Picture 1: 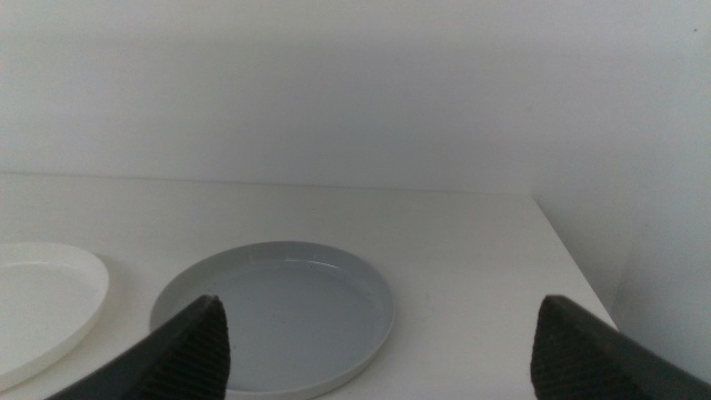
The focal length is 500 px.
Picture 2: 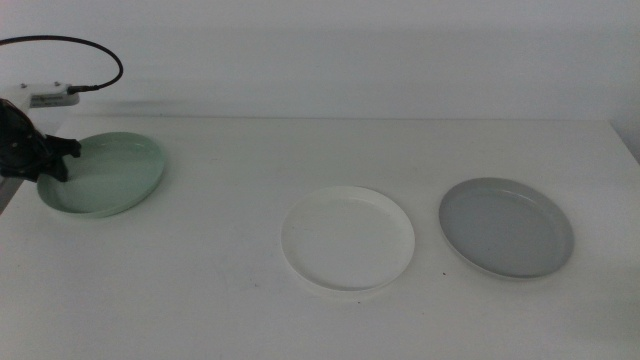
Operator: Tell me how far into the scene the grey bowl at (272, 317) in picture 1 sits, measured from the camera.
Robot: Around 15.9 inches
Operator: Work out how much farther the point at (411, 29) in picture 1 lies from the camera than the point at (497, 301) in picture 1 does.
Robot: Around 5.1 inches
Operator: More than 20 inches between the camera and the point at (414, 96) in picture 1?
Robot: Yes
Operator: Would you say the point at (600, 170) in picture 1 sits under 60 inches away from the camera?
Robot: Yes
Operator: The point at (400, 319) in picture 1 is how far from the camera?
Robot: Around 16.2 inches
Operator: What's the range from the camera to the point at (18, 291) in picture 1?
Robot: Around 16.7 inches
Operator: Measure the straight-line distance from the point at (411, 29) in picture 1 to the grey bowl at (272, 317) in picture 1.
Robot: Around 14.2 inches
